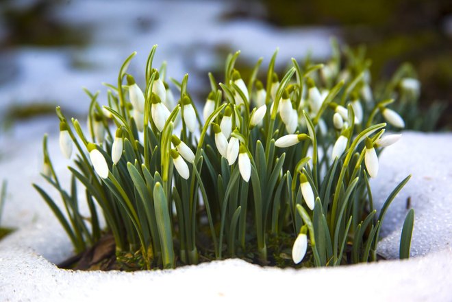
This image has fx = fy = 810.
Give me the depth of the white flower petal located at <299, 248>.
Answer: 45.6 cm.
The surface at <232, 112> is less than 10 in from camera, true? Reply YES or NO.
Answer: NO
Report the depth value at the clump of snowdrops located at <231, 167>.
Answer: About 50.5 cm.
